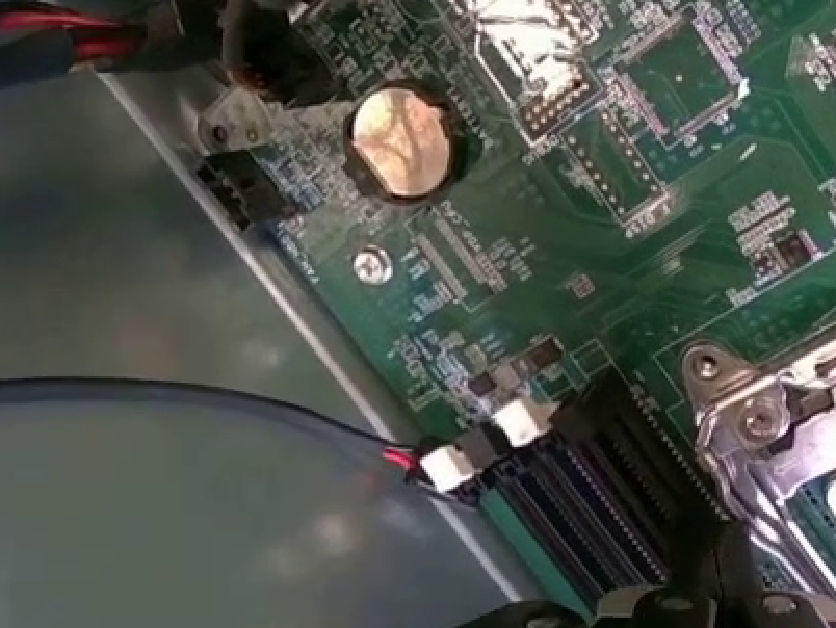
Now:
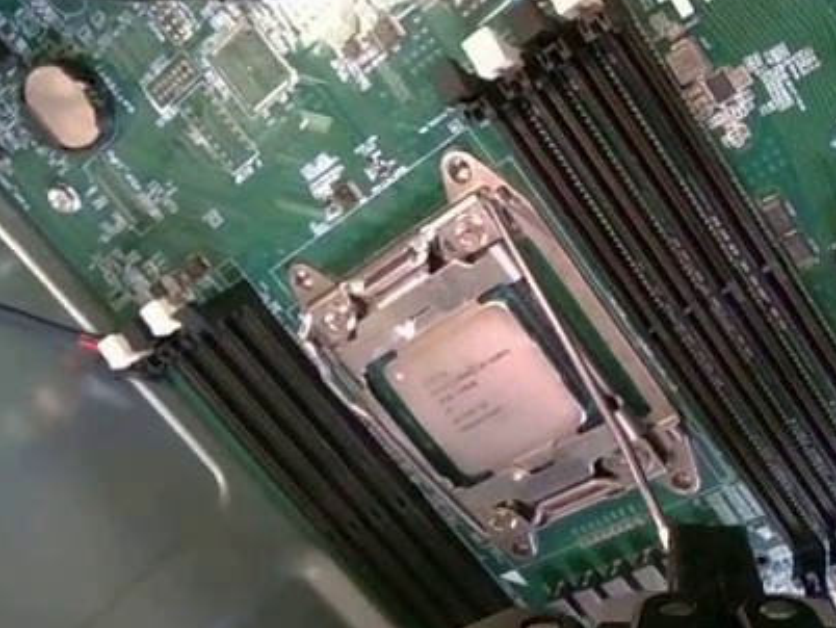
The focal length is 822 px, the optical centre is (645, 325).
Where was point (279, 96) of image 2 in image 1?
[715, 116]
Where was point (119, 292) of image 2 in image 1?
[424, 386]
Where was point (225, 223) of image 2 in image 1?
[597, 293]
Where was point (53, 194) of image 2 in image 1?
[359, 260]
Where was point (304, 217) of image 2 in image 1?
[720, 281]
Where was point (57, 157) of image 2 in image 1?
[370, 211]
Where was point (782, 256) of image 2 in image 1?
out of view
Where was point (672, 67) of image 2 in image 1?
out of view
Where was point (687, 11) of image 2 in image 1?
out of view
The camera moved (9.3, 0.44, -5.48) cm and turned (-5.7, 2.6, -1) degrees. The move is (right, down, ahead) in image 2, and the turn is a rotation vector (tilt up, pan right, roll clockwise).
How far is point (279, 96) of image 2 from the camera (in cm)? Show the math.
In image 1: (715, 116)
Lens distortion: small
Corrected for the turn = (715, 116) rotated by (5.7, -2.6, 1) degrees = (684, 28)
Disparity in x = 684 - 279 = 405 px
Pixels from centre = 684 - 645 = 39 px
Depth = (focal length * move right - pixels from centre * move ahead) / disparity = (822 * 9.3 - 39 * (-5.48)) / 405 = (7644.6 - (-213.72)) / 405 = 7858.32 / 405 = 19.4 cm
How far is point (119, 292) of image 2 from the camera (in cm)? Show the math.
In image 1: (424, 386)
Lens distortion: small
Corrected for the turn = (424, 386) rotated by (5.7, -2.6, 1) degrees = (384, 300)
Disparity in x = 384 - 119 = 265 px
Pixels from centre = 384 - 645 = -261 px
Depth = (focal length * move right - pixels from centre * move ahead) / disparity = (822 * 9.3 - (-261) * (-5.48)) / 265 = (7644.6 - 1430.28) / 265 = 6214.32 / 265 = 23.5 cm
